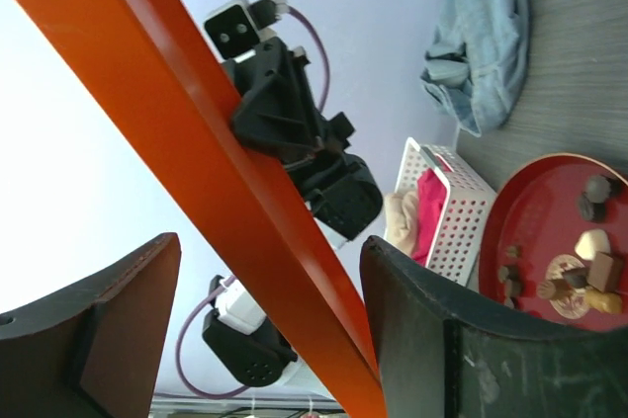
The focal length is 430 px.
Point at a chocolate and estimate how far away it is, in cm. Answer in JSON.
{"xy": [605, 270], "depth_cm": 41.5}
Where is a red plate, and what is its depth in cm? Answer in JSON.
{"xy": [535, 220], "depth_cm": 54.6}
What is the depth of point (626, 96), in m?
0.426
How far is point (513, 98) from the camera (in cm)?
60.0
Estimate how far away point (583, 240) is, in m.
0.445
